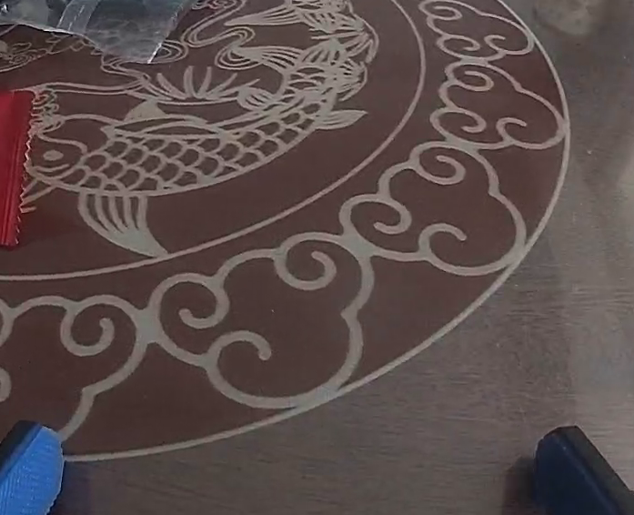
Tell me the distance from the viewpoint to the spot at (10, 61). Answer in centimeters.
approx. 20.3 centimeters
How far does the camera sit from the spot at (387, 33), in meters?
approx. 0.216 meters
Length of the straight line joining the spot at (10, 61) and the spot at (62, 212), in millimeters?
approx. 103 millimeters
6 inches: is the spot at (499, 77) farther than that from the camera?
yes
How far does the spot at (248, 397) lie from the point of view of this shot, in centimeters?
approx. 12.2 centimeters
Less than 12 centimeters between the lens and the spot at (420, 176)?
no
